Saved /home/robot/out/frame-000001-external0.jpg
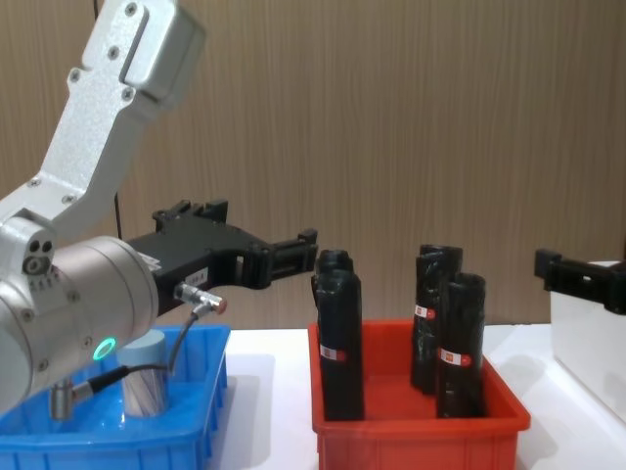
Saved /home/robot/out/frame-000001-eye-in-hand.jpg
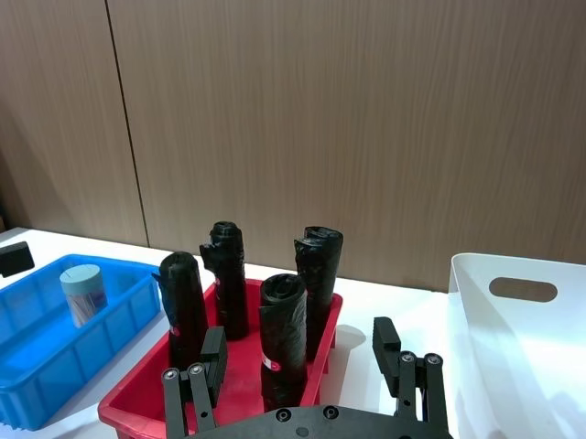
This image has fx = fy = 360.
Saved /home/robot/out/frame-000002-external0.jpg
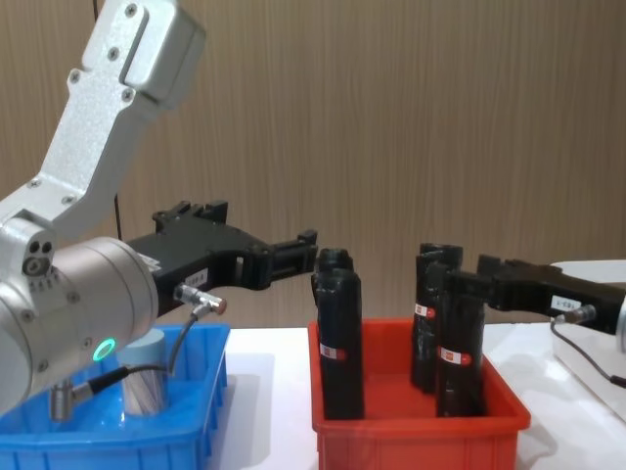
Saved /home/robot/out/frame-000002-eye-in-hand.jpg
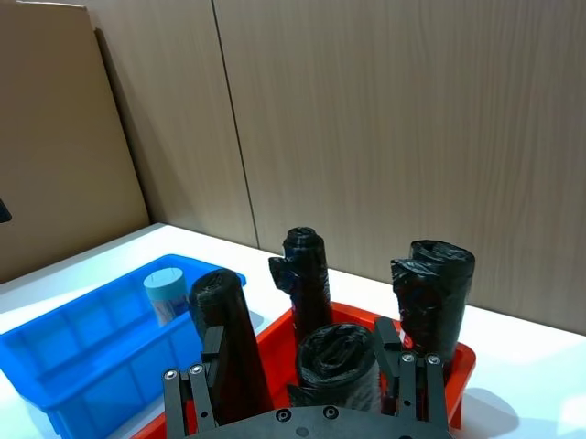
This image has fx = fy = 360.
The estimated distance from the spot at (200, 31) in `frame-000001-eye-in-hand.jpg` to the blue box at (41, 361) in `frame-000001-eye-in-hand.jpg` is 501 millimetres.
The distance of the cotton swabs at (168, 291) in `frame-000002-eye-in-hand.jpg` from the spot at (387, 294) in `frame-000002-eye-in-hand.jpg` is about 298 millimetres.
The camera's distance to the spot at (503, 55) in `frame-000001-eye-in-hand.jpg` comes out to 457 millimetres.
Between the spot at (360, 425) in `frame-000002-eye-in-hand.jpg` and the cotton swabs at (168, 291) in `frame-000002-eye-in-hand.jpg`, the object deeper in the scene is the cotton swabs at (168, 291) in `frame-000002-eye-in-hand.jpg`.
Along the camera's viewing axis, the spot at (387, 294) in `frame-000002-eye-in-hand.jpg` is 513 millimetres out.
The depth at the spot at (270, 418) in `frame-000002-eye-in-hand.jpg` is 112 millimetres.
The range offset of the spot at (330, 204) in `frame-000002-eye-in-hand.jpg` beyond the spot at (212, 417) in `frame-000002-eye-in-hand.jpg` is 437 millimetres.
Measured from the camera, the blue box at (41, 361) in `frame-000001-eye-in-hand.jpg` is 357 millimetres away.
